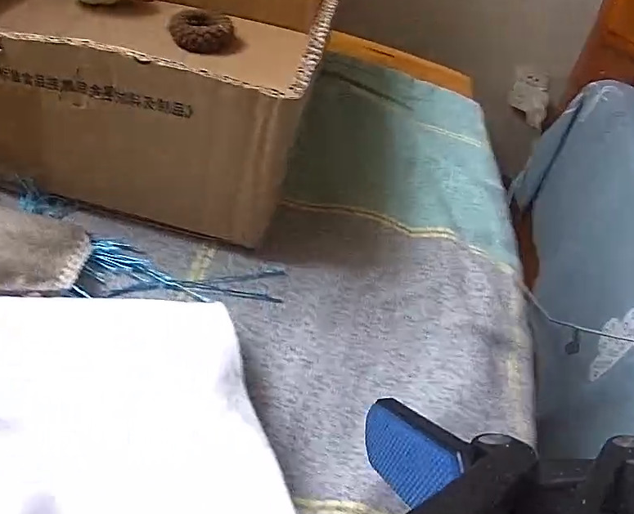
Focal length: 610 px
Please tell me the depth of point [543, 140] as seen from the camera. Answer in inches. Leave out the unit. 43.9
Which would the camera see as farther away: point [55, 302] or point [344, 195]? point [344, 195]
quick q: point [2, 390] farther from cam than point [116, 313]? no
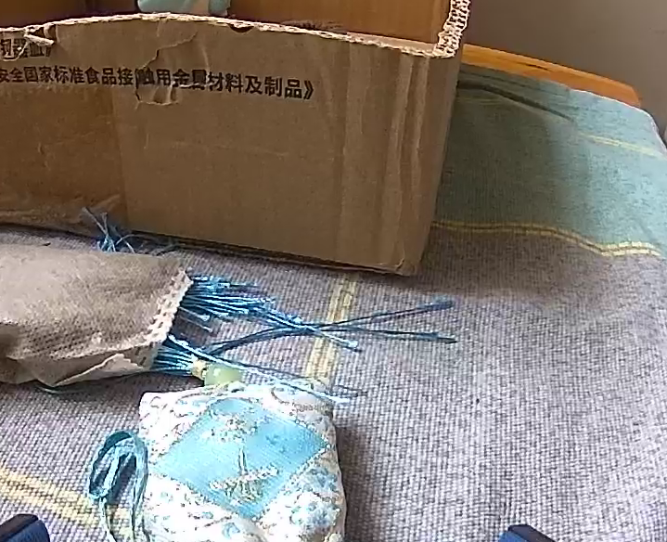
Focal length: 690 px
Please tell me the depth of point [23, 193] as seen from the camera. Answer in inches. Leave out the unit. 8.9
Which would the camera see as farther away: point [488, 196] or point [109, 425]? point [488, 196]
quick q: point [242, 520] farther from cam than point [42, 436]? no
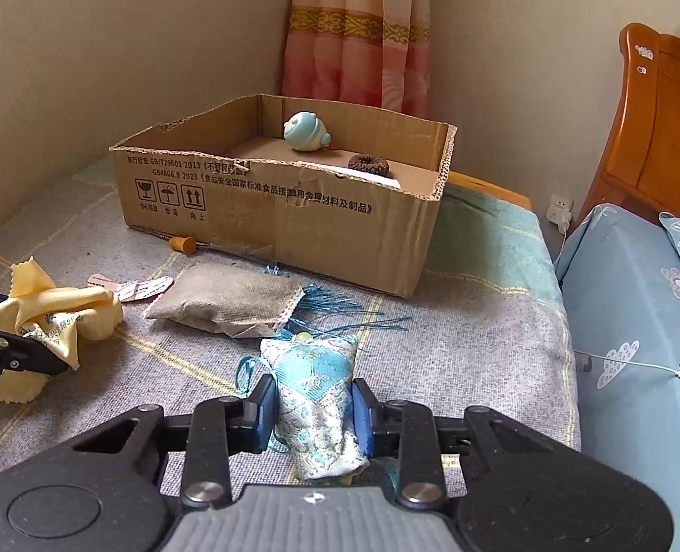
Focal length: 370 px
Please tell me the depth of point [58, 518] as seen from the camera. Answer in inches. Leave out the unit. 1.3
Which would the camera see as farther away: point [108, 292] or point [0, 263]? point [0, 263]
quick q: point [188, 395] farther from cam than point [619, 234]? no
